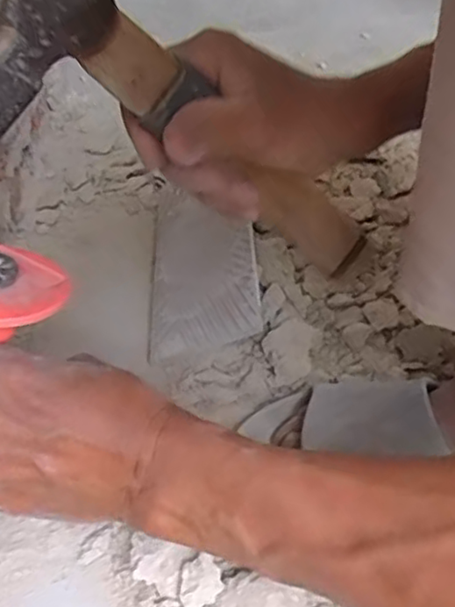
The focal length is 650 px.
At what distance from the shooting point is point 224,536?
0.276 meters

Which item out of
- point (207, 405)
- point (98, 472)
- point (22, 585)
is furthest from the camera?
point (207, 405)

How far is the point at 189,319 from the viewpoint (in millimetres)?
531

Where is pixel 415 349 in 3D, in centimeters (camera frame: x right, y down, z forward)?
(14.8, 3.6, 51.5)

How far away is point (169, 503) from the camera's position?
0.290 meters

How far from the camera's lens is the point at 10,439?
0.290 meters

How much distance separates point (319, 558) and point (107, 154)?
608 millimetres

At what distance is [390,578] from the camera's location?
0.229m

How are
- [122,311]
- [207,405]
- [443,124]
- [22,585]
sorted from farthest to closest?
[122,311]
[207,405]
[22,585]
[443,124]

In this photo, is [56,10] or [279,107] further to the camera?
[279,107]

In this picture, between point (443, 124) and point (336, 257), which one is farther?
point (336, 257)

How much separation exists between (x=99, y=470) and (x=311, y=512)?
9.9 cm

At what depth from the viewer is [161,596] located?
0.386m

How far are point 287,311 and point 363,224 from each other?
6.74 inches

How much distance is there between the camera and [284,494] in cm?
26.0

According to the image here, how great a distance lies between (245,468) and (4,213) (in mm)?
434

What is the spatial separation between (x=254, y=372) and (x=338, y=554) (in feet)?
0.867

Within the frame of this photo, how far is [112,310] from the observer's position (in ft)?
1.989

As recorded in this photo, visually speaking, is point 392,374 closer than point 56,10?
No

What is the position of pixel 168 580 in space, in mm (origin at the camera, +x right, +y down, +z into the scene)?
(-33, 157, 387)

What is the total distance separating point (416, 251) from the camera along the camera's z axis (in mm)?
305

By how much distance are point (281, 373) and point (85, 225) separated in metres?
0.268

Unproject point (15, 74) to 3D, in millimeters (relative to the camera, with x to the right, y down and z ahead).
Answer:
(-81, -88, 246)
